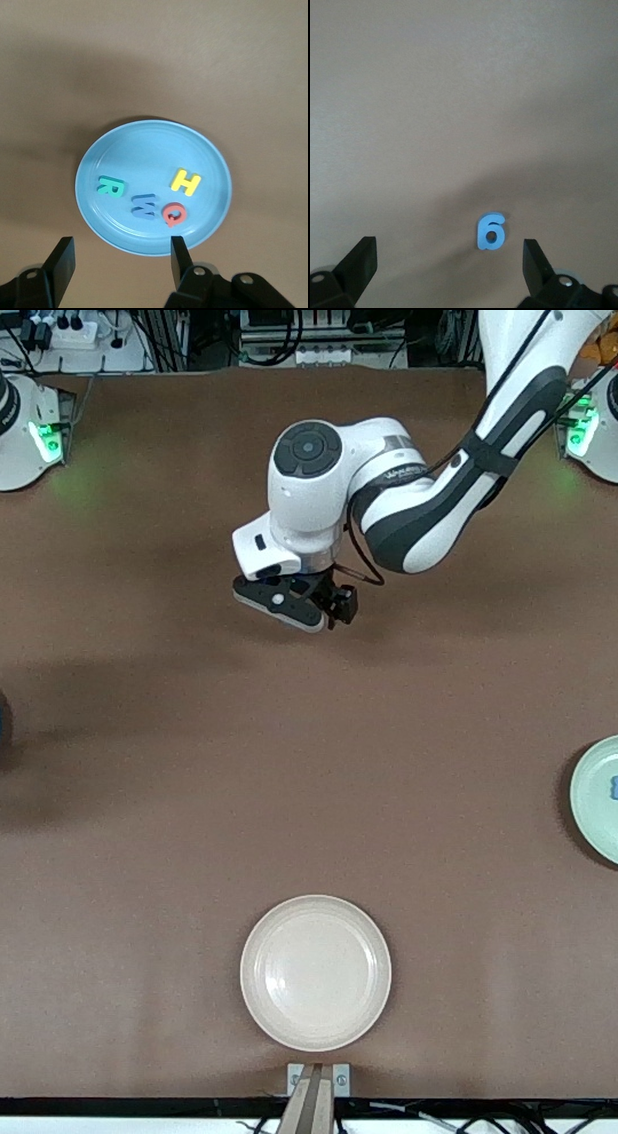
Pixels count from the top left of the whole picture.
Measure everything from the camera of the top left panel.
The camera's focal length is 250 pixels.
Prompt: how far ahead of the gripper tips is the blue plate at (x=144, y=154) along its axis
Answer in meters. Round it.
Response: 0.16m

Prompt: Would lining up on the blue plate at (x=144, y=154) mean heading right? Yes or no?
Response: Yes

